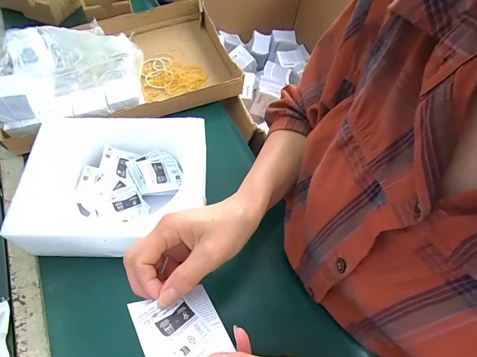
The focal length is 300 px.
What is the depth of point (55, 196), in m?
0.38
